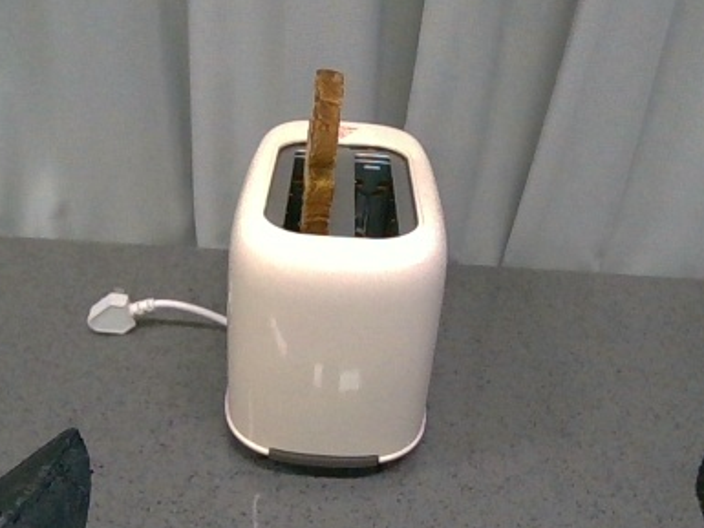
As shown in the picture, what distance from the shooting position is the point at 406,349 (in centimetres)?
42.5

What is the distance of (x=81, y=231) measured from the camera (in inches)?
28.74

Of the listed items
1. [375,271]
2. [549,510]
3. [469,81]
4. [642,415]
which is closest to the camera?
[375,271]

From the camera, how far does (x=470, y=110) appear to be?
65.8cm

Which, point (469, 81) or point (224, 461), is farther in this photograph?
point (469, 81)

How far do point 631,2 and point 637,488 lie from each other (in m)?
0.380

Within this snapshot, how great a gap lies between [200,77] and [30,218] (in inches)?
9.30

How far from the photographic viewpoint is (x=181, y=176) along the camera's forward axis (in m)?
0.703

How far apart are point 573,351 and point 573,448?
0.407 feet

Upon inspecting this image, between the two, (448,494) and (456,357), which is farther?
(456,357)

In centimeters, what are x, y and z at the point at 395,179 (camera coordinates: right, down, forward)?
(2.9, -5.5, 49.3)

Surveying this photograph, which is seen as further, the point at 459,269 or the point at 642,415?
the point at 459,269

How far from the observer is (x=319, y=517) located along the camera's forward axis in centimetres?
43.6

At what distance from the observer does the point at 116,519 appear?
42.1 cm

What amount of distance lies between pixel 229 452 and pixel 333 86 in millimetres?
243

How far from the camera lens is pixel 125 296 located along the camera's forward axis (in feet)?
1.920

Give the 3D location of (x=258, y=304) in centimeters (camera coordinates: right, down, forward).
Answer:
(-5.3, 2.3, 41.0)

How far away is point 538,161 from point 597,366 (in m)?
0.192

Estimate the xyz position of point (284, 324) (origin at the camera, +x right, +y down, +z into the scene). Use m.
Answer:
(-0.038, 0.034, 0.410)

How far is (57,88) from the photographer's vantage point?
66.1 cm

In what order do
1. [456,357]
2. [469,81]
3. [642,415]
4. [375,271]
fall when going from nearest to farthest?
[375,271]
[642,415]
[456,357]
[469,81]

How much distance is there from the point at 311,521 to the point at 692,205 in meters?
0.488

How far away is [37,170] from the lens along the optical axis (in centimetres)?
70.2
